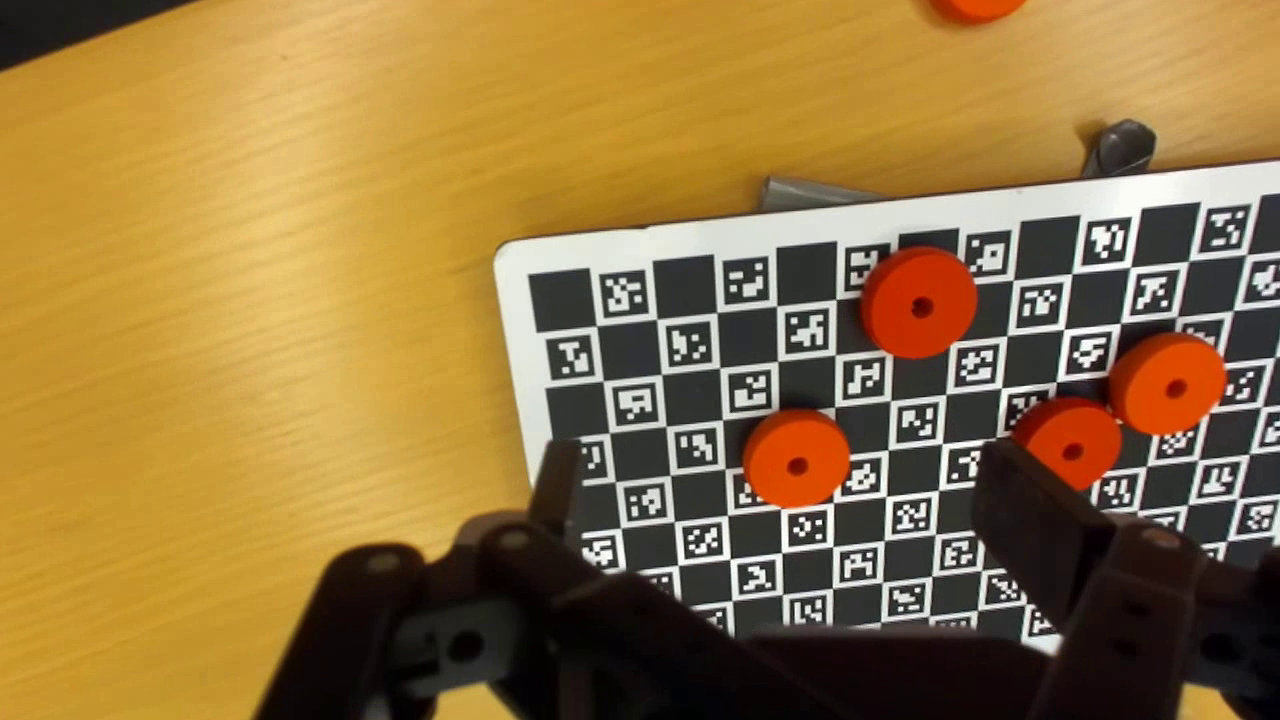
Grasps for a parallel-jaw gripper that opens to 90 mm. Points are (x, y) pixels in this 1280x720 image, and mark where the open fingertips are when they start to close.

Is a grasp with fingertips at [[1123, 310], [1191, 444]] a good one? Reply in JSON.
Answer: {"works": true}

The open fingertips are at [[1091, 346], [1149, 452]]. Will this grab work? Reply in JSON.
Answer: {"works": true}

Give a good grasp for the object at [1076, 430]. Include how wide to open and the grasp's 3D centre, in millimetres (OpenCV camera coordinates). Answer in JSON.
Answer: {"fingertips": [[1091, 344], [1149, 453]], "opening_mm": 55, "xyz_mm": [171, 13, 262]}

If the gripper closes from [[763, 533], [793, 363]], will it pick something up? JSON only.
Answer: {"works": true}

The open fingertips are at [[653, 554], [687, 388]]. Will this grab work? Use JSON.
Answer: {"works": false, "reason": "misses"}

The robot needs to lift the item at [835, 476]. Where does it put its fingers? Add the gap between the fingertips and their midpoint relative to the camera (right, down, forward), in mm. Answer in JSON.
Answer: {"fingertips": [[718, 488], [868, 417]], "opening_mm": 59, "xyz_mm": [53, 32, 262]}

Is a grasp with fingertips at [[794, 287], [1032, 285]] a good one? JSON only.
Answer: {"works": true}

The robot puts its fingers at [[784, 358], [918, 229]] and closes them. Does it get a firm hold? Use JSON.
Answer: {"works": false, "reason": "slips"}

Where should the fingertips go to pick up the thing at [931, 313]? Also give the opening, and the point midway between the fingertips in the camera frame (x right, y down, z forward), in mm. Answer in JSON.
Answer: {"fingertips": [[854, 367], [973, 225]], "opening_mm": 59, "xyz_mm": [89, -22, 242]}

